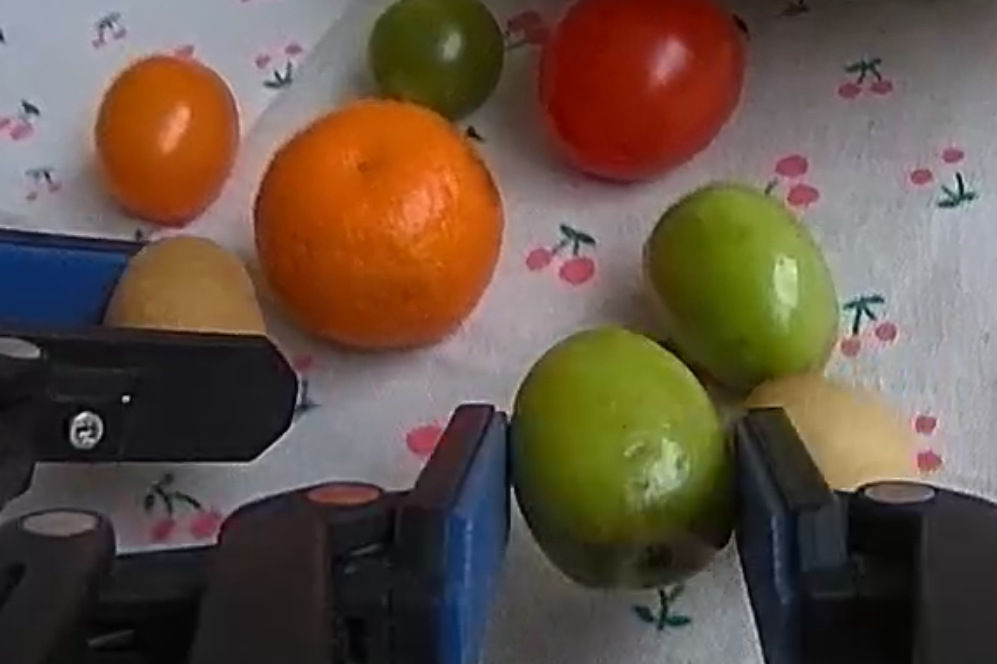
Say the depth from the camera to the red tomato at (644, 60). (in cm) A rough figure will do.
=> 23 centimeters
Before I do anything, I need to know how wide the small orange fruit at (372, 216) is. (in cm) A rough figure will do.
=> 4 centimeters
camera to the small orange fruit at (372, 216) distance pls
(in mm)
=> 199 millimeters
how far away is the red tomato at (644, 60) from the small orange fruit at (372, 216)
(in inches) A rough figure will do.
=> 2 inches
